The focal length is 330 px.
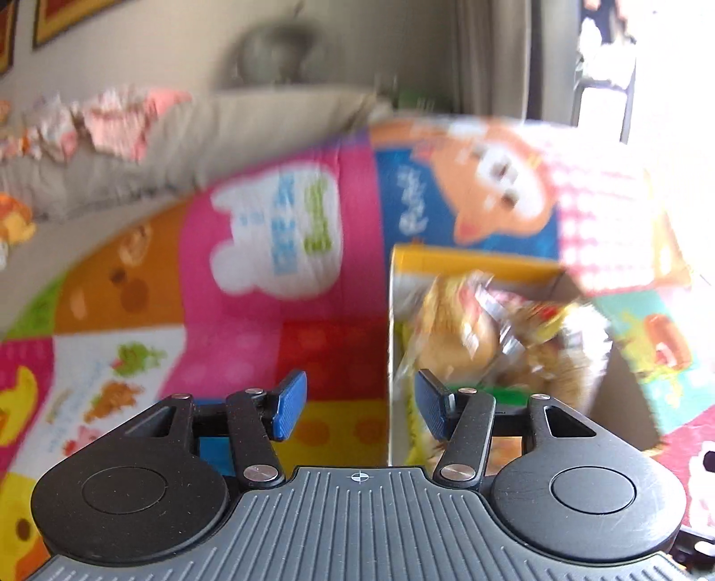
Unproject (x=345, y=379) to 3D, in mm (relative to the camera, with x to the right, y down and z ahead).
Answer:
(-11, 64, 248)

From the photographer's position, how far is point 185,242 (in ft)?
0.958

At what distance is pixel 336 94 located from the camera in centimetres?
79.2

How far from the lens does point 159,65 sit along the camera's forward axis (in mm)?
808

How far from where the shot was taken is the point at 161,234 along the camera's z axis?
29.8cm

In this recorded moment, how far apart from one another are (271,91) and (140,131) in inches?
16.34

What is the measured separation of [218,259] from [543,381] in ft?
0.925

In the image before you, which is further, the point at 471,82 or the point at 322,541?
the point at 471,82

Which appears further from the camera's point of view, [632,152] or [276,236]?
[632,152]

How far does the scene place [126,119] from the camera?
2.348ft

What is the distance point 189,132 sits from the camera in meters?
0.776

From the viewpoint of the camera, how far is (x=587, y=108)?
206.2 cm

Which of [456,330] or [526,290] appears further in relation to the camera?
[526,290]

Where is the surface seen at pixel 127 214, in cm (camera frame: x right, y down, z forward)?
(-64.6, -22.3, 74.5)

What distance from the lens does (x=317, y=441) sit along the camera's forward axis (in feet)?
0.665

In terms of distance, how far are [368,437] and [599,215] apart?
0.355 m

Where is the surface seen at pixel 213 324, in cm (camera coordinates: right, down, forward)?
(-13.8, 2.7, 29.3)

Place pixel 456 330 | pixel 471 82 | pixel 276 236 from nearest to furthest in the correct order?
pixel 456 330 → pixel 276 236 → pixel 471 82

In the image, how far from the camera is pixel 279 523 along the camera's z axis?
4.6 centimetres

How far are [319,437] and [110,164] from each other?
1070 mm

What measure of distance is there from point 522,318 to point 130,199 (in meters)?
1.072

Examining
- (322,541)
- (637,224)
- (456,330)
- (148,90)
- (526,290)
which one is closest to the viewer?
(322,541)

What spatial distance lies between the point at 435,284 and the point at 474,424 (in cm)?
15.8
